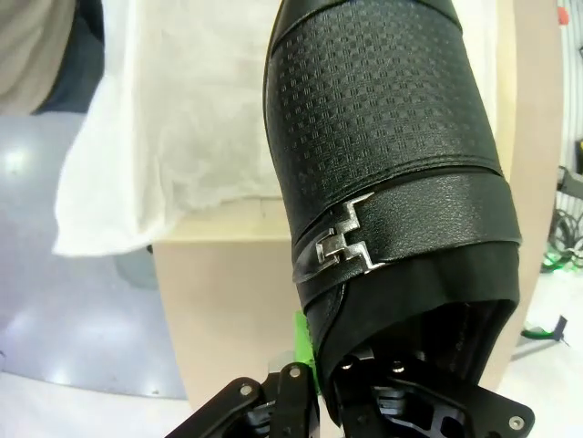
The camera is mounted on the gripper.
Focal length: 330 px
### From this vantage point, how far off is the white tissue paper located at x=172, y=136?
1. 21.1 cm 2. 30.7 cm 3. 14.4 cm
2

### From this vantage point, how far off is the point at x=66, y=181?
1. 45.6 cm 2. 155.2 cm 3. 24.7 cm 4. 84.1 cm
3

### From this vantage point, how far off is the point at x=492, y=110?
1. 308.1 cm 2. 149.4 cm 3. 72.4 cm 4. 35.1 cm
4

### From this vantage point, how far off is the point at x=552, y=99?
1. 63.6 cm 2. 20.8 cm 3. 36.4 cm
3

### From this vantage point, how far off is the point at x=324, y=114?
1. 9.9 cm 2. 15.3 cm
1

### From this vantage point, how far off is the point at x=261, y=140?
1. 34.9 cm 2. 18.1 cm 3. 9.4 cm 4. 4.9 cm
1

